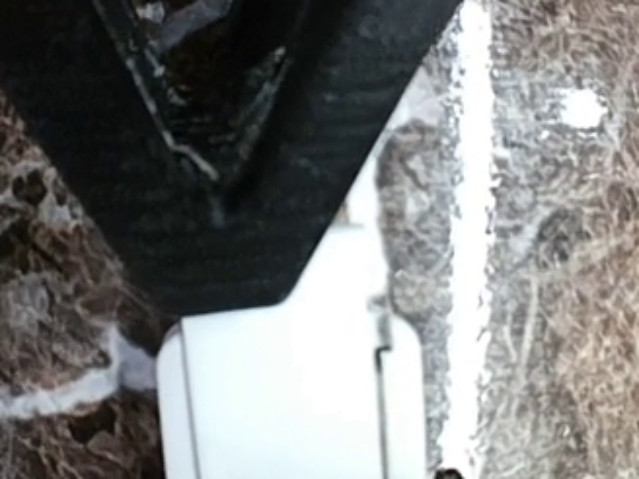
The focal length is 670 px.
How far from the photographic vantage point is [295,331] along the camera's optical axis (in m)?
0.085

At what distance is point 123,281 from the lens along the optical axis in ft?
0.340

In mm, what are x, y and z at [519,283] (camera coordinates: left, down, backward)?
(-34, 8, -112)

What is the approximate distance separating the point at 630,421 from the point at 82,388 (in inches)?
3.83

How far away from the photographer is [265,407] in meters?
0.084

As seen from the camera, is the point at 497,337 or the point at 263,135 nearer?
the point at 263,135

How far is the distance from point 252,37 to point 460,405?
69 mm

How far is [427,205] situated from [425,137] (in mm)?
11

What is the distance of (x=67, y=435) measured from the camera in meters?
0.102

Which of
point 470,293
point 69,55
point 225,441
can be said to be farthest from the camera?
point 470,293

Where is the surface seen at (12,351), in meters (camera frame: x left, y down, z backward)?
(0.050, 0.020, -0.101)

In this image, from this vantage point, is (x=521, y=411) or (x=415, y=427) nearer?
(x=415, y=427)

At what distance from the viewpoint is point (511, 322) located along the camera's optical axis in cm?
11.1

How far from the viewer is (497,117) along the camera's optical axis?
0.366ft

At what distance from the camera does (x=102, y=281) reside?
0.103 meters

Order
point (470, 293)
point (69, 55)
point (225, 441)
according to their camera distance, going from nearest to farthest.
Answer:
point (69, 55), point (225, 441), point (470, 293)

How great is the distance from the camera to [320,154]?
6.3 centimetres

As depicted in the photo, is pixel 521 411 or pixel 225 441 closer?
pixel 225 441

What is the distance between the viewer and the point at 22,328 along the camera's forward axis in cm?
10.2

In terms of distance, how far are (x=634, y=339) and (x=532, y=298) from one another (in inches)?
0.92

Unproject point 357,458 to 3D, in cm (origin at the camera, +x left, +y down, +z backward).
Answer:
(-0.5, 2.9, -8.6)

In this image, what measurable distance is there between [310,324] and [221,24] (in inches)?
2.09
